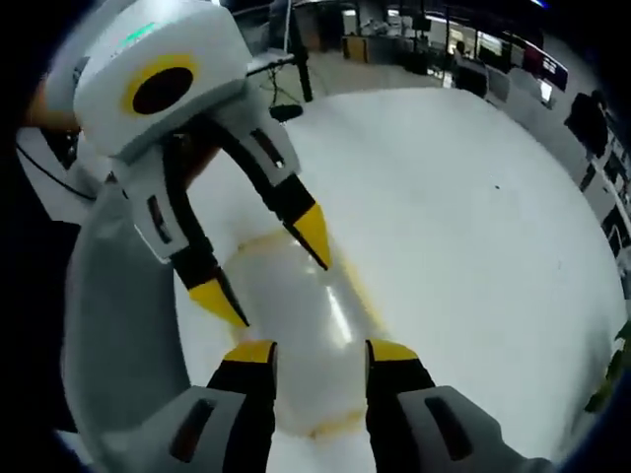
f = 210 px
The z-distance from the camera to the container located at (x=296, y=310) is 9.1 in.
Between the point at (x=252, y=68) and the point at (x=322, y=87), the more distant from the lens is the point at (x=322, y=87).
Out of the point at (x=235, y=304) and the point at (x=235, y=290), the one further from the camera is the point at (x=235, y=290).
